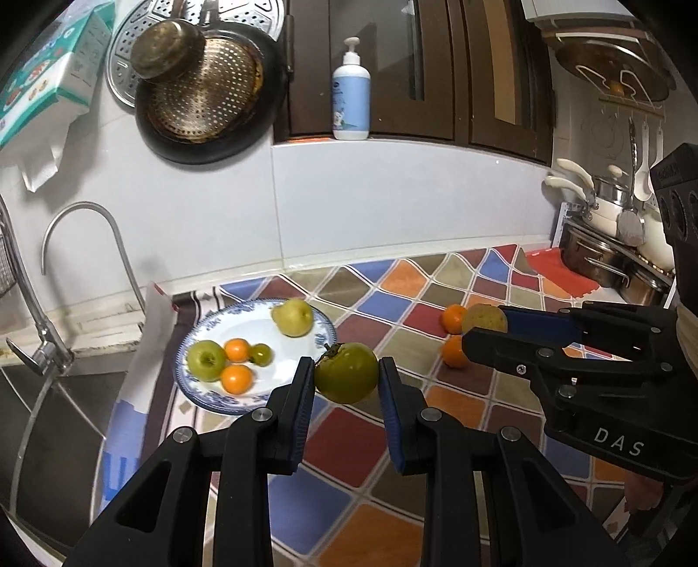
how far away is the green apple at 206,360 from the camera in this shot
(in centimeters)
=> 27.0 cm from the camera.
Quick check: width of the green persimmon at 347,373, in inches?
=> I'd put it at 1.1 in.
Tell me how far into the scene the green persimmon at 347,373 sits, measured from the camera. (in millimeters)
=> 111 mm.
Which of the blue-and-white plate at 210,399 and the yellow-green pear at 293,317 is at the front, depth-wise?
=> The blue-and-white plate is closer to the camera.
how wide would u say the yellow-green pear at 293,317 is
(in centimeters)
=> 5.2 cm wide.
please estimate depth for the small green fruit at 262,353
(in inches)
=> Roughly 12.0 in.
